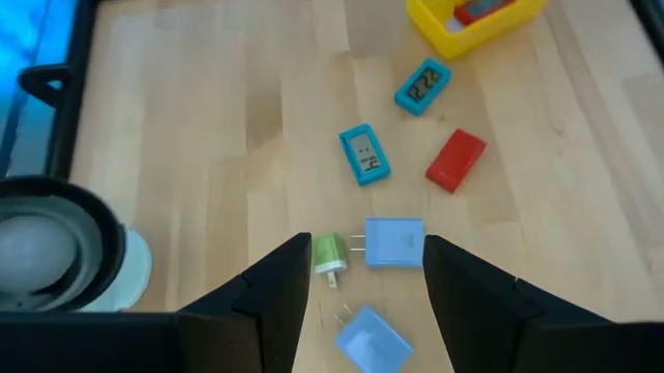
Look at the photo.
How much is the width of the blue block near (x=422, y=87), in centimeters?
About 3.8 cm.
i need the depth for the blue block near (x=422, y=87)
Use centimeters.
Close to 38.0 cm.
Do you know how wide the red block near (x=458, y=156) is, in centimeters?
Roughly 3.3 cm.
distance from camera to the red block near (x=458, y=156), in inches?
Roughly 13.5 in from the viewpoint.
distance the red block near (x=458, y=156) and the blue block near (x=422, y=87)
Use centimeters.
About 9.4 cm, straight-line.
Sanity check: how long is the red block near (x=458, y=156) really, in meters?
0.063 m or so.
